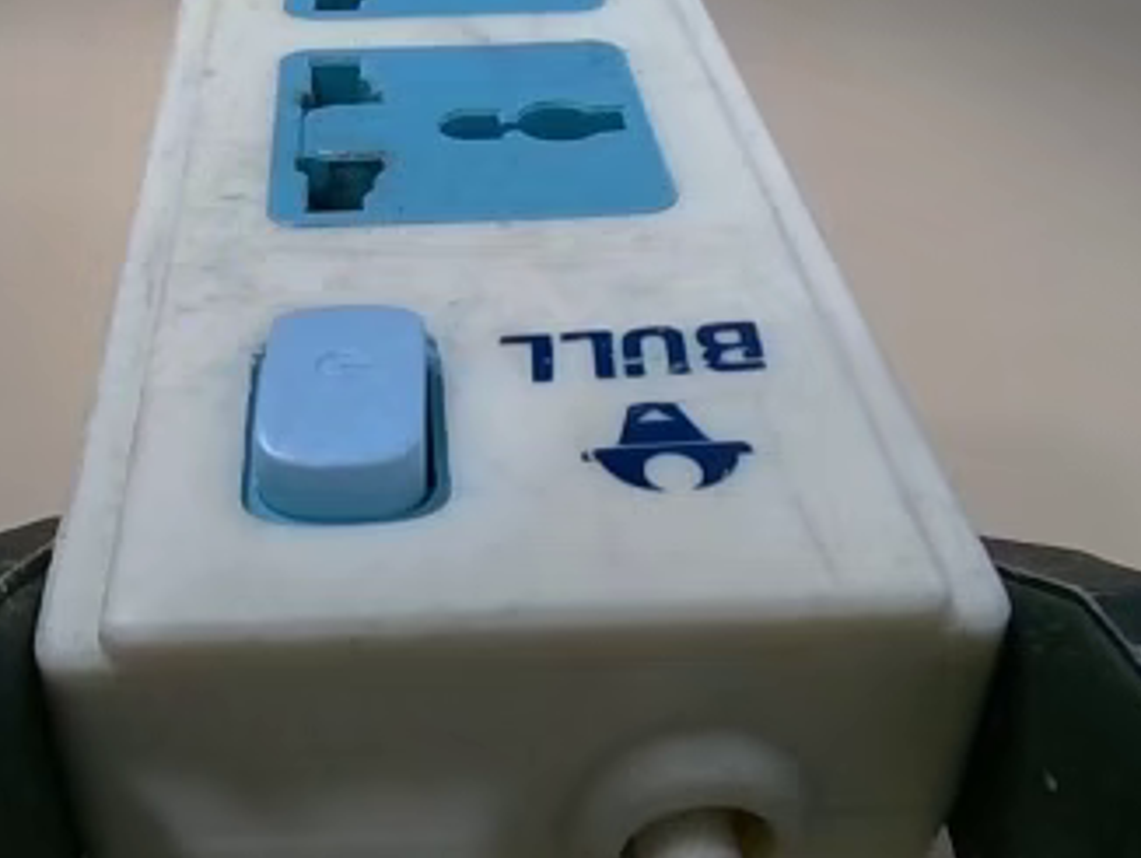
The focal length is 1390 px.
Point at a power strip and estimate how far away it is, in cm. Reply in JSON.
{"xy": [519, 527], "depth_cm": 8.1}
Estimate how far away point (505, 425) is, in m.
0.088
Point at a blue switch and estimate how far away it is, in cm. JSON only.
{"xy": [341, 393], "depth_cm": 8.6}
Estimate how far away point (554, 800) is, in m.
0.082
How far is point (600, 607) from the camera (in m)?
0.076
